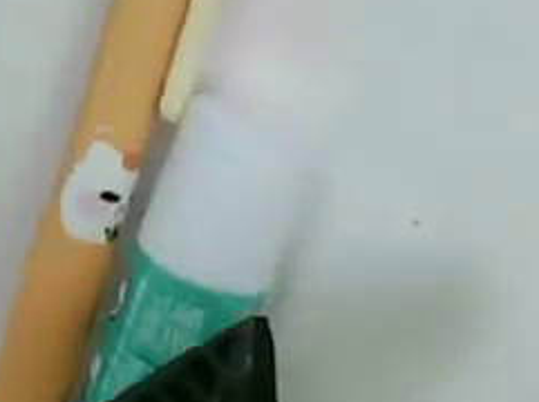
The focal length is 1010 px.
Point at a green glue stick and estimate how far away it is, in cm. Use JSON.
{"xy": [218, 228], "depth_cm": 13.7}
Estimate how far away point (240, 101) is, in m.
0.142
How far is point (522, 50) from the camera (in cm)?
13.8
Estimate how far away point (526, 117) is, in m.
0.141
